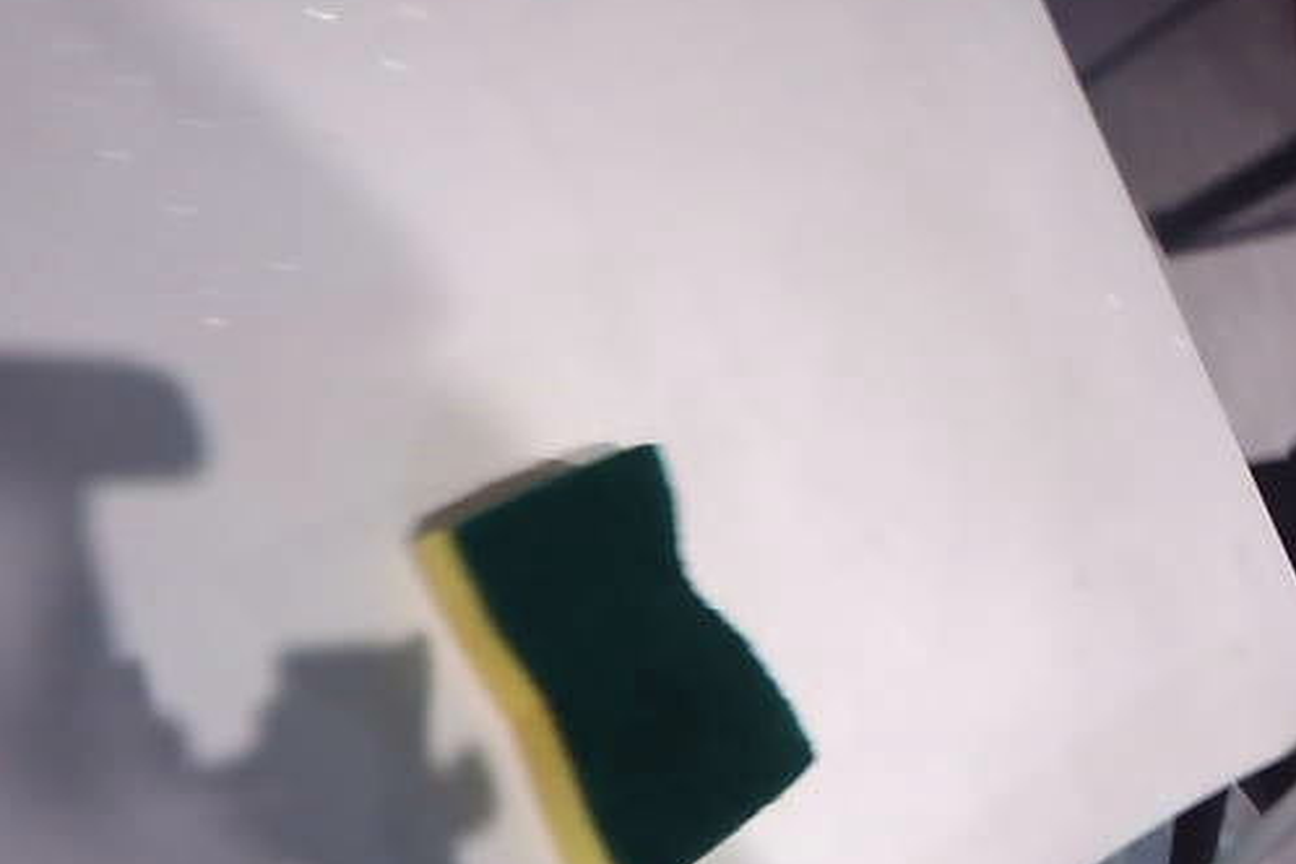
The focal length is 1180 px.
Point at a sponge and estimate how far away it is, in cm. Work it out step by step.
Pixel: (615, 670)
Opposite edges: (520, 471), (709, 848)
Size in the image = √((709 − 520)² + (848 − 471)²) = 422 px
Actual size ≈ 11.2 cm
Depth = focal length × actual size / size in the image = 1180 × 11.2 / 422 = 31.3 cm
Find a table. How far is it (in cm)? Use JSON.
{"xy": [958, 310], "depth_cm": 45.7}
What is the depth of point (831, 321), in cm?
41.3
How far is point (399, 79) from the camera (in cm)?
33.6
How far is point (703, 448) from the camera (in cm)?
36.3
